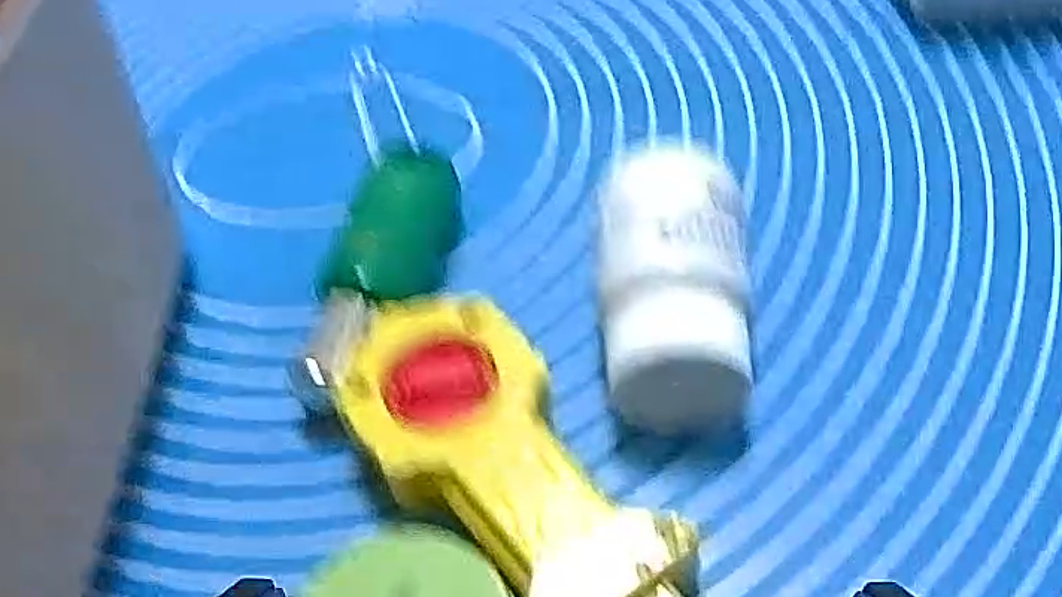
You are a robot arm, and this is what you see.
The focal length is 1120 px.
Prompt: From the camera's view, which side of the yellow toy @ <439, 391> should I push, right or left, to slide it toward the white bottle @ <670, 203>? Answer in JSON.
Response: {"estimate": "left"}

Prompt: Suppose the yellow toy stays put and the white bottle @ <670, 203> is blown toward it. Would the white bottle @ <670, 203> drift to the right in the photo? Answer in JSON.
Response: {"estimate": "no"}

